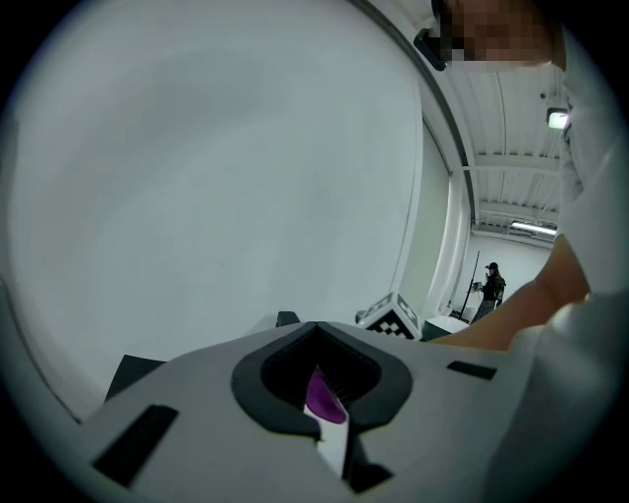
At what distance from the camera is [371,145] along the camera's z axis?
42.7 cm

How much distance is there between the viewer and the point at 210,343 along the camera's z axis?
27.1 cm

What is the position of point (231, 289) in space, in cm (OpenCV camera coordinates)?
(-17.7, 8.1, 28.5)

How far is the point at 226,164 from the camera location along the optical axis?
0.777 ft

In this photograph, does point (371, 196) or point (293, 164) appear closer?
point (293, 164)

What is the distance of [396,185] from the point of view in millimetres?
539

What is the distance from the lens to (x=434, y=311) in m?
1.800

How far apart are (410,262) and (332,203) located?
3.629ft

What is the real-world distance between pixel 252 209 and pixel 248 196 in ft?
0.088

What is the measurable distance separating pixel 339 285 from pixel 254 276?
262 millimetres

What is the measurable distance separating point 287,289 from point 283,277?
3.4cm

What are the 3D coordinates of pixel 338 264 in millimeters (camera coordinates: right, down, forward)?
(70, 40, 436)

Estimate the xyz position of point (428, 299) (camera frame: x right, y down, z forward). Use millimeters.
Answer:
(1667, 703, 1806)

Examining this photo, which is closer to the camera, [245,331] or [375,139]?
[245,331]

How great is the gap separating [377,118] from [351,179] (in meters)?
0.321

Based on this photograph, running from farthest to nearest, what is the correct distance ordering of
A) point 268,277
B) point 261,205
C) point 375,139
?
1. point 375,139
2. point 268,277
3. point 261,205

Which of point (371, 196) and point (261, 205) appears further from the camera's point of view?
point (371, 196)

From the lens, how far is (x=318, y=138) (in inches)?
12.75

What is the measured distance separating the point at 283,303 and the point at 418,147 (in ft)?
3.259

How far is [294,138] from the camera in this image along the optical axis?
293 millimetres

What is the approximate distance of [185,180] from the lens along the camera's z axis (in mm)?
204

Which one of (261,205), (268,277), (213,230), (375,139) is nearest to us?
(213,230)

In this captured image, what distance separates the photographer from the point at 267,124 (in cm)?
25.6
